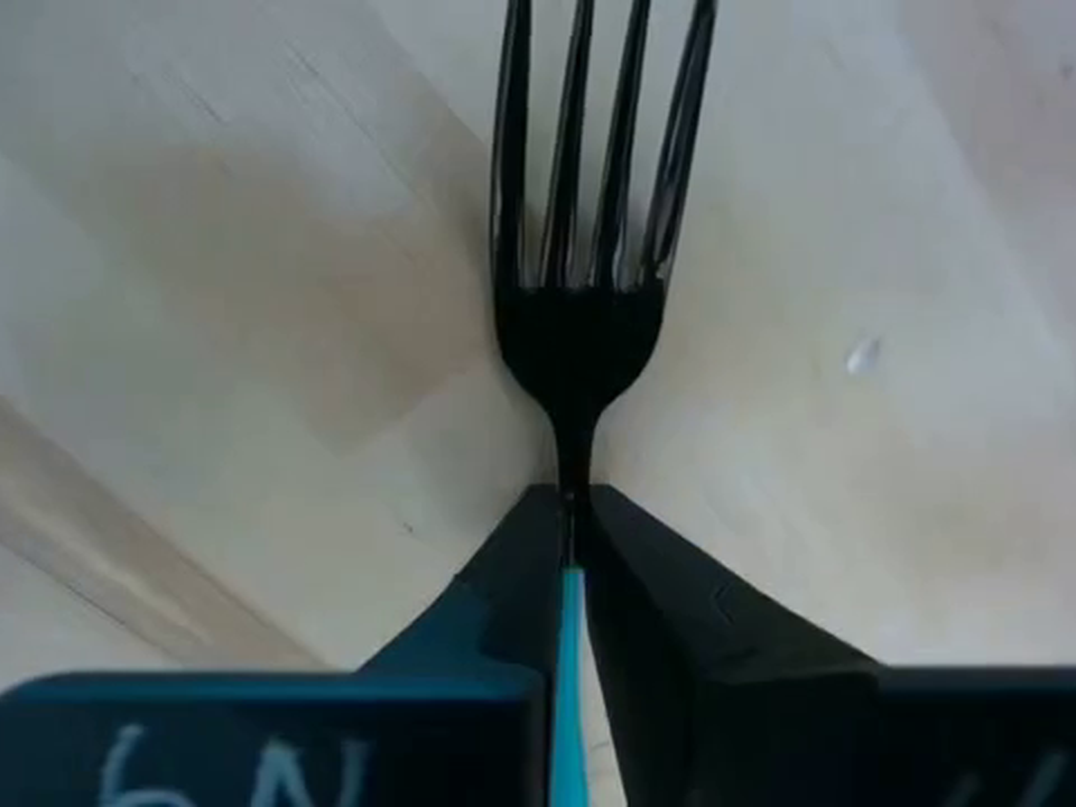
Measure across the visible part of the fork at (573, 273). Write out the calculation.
Physical size ≈ 2.2 cm
Endpoints: (492, 262), (667, 287)
Size in pixels = √((667 − 492)² + (287 − 262)²) = 177 px
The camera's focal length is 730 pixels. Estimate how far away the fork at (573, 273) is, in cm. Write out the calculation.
Depth = focal length × physical size ÷ size in pixels = 730 × 2.2 ÷ 177 = 9.1 cm
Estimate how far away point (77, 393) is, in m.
0.096
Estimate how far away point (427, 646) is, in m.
0.061
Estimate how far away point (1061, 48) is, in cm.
8.0
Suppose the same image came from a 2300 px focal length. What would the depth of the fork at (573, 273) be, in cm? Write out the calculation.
Depth = focal length × physical size ÷ size in pixels = 2300 × 2.2 ÷ 177 = 28.6 cm
